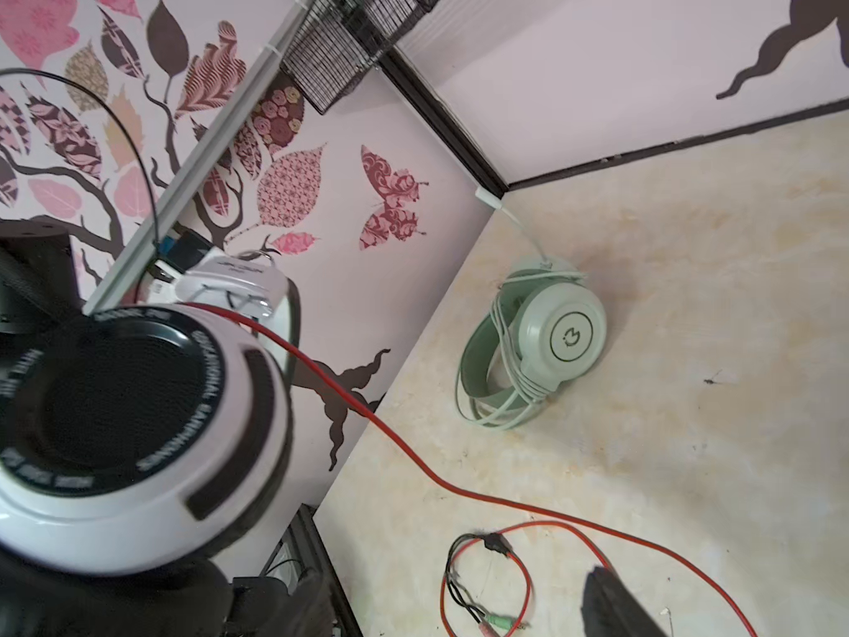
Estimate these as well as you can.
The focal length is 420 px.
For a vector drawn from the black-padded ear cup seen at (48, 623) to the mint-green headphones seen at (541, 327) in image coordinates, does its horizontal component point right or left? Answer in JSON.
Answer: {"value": "right"}
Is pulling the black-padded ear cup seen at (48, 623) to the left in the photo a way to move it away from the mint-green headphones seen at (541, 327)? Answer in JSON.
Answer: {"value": "yes"}
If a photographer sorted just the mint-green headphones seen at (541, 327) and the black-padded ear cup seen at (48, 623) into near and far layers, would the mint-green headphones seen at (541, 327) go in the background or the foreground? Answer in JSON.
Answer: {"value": "the background"}
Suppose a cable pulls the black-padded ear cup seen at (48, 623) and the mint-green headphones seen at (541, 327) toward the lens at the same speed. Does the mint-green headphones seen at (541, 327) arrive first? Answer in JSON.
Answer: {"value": "no"}
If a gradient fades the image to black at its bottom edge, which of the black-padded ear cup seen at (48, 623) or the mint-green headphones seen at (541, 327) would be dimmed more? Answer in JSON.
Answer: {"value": "the black-padded ear cup"}
